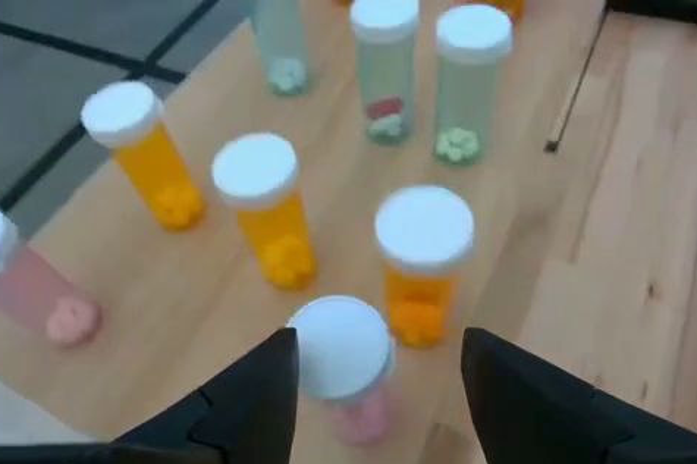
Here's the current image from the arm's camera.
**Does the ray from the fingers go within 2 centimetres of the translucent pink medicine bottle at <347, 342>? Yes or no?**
yes

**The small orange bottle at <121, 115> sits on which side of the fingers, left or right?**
Pretty sure it's left.

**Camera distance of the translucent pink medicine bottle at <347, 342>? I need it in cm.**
The depth is 11.3 centimetres.

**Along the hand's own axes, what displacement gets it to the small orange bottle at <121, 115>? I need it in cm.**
Move 8.5 centimetres to the left, 4.9 centimetres up and 7.6 centimetres forward.

